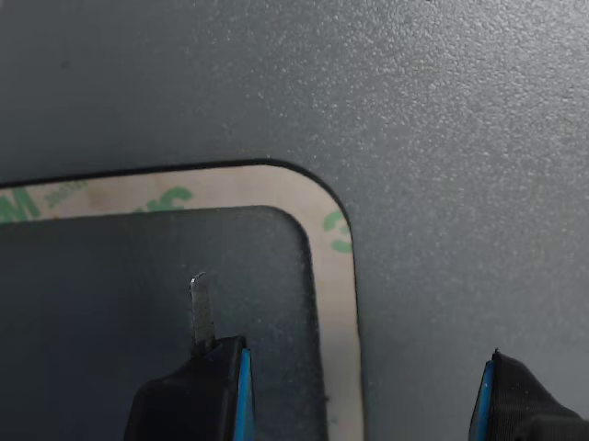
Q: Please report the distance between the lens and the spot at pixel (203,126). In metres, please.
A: 0.157m
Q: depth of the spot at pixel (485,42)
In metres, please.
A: 0.143m
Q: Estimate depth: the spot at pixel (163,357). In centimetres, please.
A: 18.5cm
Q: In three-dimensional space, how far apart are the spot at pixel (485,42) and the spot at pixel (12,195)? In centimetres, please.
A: 13.5cm
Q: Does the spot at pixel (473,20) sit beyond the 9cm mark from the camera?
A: yes
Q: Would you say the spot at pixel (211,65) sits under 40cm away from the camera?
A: yes
